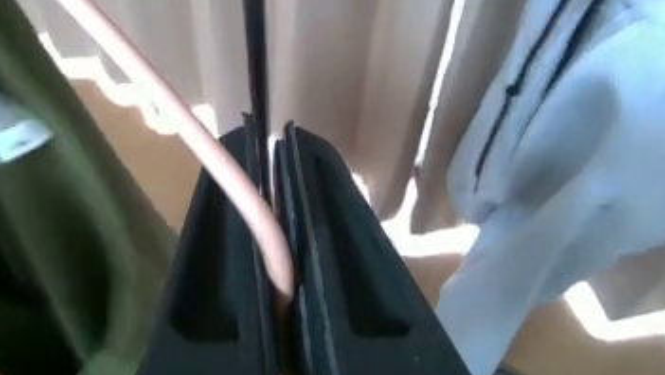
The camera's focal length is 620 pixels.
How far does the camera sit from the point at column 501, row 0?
The point at column 501, row 0 is at a depth of 0.670 m.
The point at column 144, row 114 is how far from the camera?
The point at column 144, row 114 sits 1.217 m from the camera.
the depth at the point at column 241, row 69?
The camera is separated from the point at column 241, row 69 by 0.911 m.
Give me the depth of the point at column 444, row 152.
The point at column 444, row 152 lies at roughly 0.905 m from the camera.
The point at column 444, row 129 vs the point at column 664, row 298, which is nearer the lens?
Of the point at column 444, row 129 and the point at column 664, row 298, the shallower in depth is the point at column 444, row 129.
